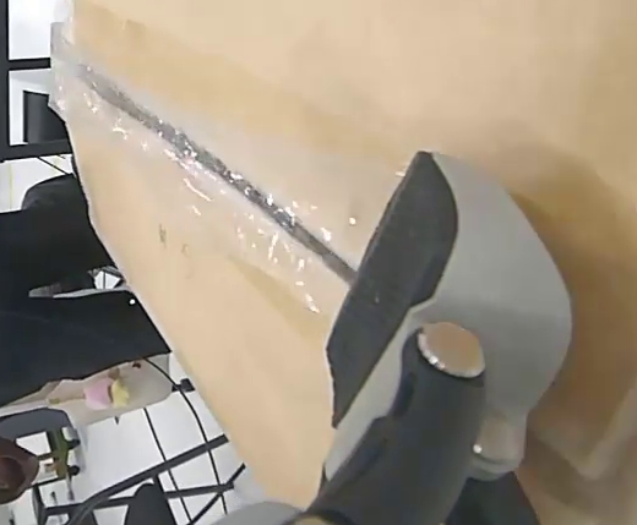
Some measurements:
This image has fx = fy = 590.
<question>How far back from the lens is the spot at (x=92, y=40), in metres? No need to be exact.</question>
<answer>Its depth is about 0.27 m.</answer>
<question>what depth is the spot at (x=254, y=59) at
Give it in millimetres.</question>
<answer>The spot at (x=254, y=59) sits about 165 mm away.</answer>
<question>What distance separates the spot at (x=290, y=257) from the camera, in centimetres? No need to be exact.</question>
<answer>Roughly 17 cm from the viewpoint.</answer>
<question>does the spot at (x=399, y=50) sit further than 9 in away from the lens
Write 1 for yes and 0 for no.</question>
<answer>0</answer>
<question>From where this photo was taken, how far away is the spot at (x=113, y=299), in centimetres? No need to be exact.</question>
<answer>105 cm.</answer>
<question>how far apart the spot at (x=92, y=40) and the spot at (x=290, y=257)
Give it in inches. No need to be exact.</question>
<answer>Just about 7 in.</answer>
